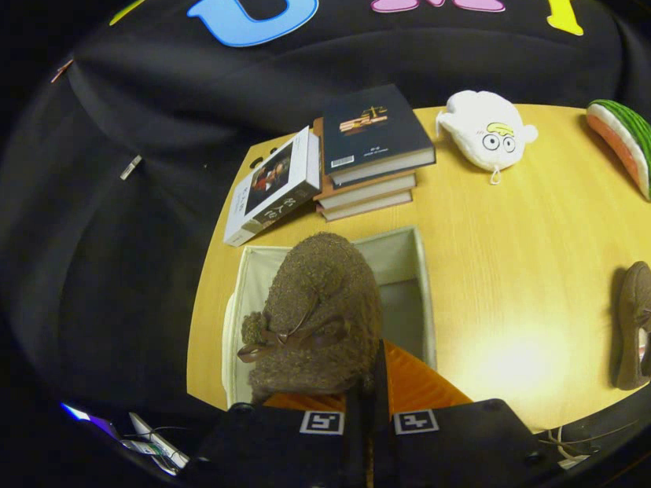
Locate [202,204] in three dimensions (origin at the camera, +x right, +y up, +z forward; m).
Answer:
(-0.509, 0.177, 0.962)

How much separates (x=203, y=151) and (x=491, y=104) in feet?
2.871

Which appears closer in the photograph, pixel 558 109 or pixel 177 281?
pixel 558 109

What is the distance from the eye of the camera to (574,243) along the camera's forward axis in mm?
263

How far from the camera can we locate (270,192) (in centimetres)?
47.0

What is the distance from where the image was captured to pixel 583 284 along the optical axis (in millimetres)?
231

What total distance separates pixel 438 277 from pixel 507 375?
19.9 centimetres

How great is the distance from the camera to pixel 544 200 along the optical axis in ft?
1.039

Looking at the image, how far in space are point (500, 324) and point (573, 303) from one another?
0.412ft

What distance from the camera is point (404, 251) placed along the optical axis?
262 mm

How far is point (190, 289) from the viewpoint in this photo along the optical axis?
2.883ft

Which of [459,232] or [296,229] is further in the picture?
[296,229]

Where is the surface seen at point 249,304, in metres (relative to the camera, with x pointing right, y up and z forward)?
(-0.088, -0.077, 0.276)

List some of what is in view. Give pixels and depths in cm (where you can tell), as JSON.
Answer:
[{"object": "table", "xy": [527, 262], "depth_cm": 29.5}, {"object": "open storage box", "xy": [410, 262]}, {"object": "fuzzy brown shoe", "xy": [319, 317]}]

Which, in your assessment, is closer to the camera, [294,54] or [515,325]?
[515,325]

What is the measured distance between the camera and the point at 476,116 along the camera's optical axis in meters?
0.334

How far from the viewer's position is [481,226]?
0.354 m

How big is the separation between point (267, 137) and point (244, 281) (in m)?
0.661
